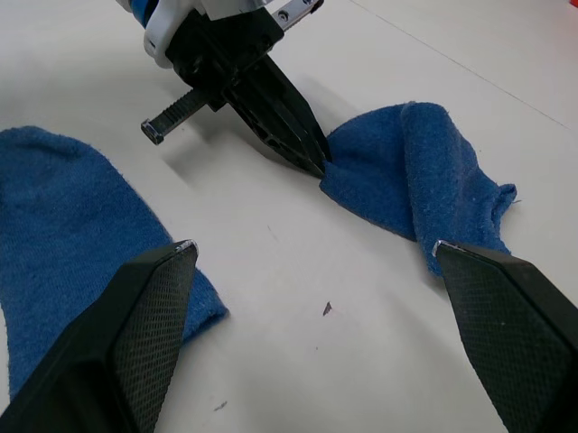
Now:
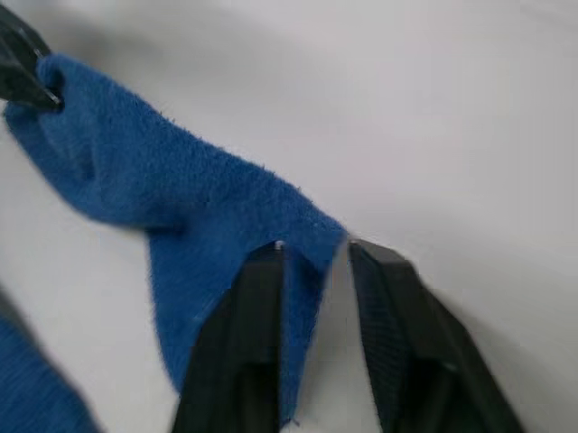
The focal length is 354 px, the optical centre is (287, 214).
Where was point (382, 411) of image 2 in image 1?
on the gripper
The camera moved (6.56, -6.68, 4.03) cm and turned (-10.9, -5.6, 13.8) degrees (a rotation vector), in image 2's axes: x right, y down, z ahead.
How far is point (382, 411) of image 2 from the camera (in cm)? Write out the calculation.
In image 1: it moves with the camera, so can't triangulate
Depth by eye ≈ 7.3 cm
